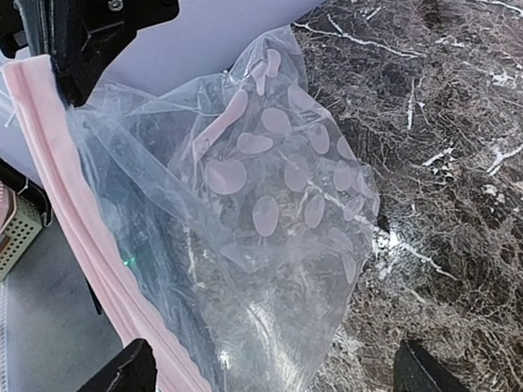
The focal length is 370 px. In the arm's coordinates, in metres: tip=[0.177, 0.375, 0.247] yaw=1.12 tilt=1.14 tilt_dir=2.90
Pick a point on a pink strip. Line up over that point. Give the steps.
Pink strip: pixel (135, 319)
Where the gripper would land: (393, 388)
Offset right in the picture: about -0.039 m
Offset up in the picture: about 0.011 m
Picture right, in the arm's axes = (cos(yaw), sin(yaw)) = (cos(1.12), sin(1.12)) = (0.436, 0.900)
Picture up, in the arm's axes = (-sin(yaw), cos(yaw)) = (-0.900, 0.436)
Move = offset right * picture right + offset up * picture up = -0.039 * (0.436, 0.900) + 0.011 * (-0.900, 0.436) = (-0.027, -0.030) m
Goal = tip + move = (0.177, 0.375) + (-0.027, -0.030) = (0.150, 0.345) m
Length of the move = sqrt((-0.027)^2 + (-0.030)^2) = 0.040 m
Lined up already (within 0.02 m)? 0.040 >= 0.02, so no
